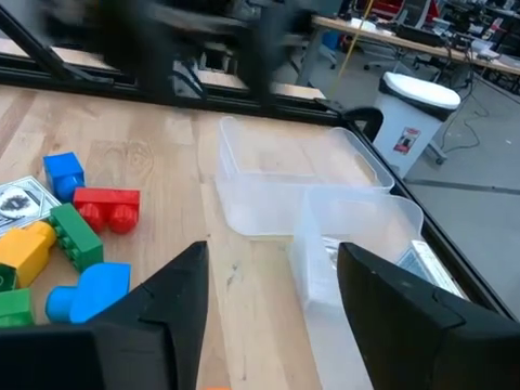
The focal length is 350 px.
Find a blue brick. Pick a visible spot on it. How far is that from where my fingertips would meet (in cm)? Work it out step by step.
Where the fingertips would meet: at (277, 256), depth ≈ 10.9 cm
Blue brick: at (64, 172), depth ≈ 36.7 cm
Ahead = object depth − fingertip depth = 36.7 − 10.9 = 25.8 cm
Right of the fingertips ≈ -19.9 cm
Down from the fingertips ≈ -4.3 cm
Distance = √(ahead² + right² + down²) = √(25.8² + (-19.9)² + (-4.3)²) = 32.9 cm
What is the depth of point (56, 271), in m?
0.31
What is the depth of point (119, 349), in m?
0.04
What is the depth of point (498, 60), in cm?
235.4
